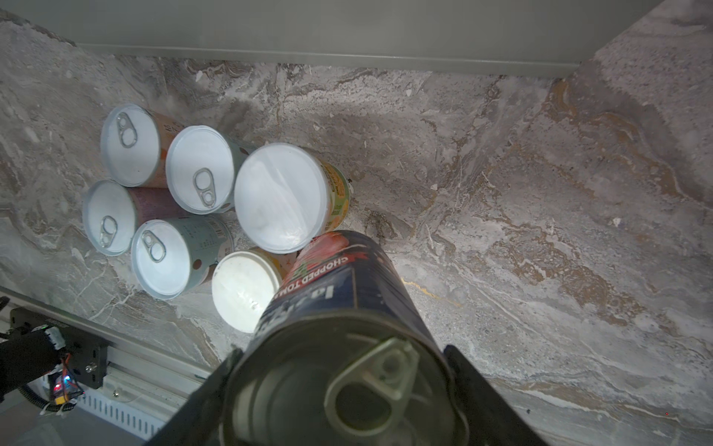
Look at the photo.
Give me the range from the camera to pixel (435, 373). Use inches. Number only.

2.7

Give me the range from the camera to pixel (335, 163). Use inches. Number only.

10.1

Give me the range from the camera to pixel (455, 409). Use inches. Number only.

2.8

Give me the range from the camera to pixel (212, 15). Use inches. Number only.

7.9

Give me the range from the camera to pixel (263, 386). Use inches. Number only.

2.8

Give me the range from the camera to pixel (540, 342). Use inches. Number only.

8.7

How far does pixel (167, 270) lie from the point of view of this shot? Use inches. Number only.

9.6

